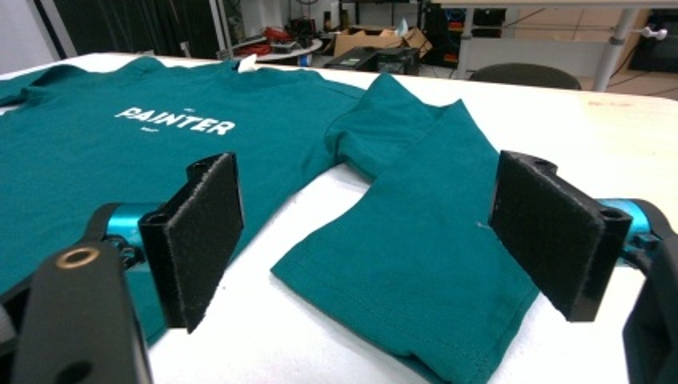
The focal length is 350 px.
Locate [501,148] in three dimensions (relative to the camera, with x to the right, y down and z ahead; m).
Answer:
(0.129, -0.034, 0.274)

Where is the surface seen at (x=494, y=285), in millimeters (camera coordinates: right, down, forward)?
(70, 42, 156)

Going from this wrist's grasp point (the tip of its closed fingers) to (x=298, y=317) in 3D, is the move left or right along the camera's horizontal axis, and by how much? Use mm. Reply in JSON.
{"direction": "left", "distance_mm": 27}

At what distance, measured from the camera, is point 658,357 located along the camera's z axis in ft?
0.216

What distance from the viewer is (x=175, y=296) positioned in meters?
0.074

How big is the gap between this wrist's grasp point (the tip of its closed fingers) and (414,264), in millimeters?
71

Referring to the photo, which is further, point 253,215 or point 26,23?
point 26,23

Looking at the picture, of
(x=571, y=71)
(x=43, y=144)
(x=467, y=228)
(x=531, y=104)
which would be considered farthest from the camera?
(x=571, y=71)

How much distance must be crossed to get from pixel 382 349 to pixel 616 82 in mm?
2123

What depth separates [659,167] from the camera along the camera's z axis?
0.264m

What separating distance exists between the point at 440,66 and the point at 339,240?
7.916 feet

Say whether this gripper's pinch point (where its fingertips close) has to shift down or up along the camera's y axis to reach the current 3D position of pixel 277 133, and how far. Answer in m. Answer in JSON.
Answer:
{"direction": "up", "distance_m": 0.057}

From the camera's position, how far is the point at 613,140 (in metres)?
0.297

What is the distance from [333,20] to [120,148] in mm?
2886

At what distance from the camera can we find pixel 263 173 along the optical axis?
248 mm

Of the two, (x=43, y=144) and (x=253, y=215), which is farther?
(x=43, y=144)

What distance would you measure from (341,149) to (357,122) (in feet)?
0.221

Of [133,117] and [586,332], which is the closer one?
[586,332]

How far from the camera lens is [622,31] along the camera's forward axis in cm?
134.0

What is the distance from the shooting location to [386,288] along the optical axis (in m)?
0.159

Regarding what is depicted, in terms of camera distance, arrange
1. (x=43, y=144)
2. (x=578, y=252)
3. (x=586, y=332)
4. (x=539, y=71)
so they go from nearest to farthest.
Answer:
(x=578, y=252) < (x=586, y=332) < (x=43, y=144) < (x=539, y=71)

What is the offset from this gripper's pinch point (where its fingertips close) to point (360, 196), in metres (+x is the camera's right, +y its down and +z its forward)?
(0.006, -0.004, 0.114)

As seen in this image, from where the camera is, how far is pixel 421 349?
0.433ft

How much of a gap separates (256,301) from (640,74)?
2205 mm

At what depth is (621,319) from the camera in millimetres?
146

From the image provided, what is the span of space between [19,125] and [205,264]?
39.5cm

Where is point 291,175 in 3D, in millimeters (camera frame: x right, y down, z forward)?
(-33, -11, 245)
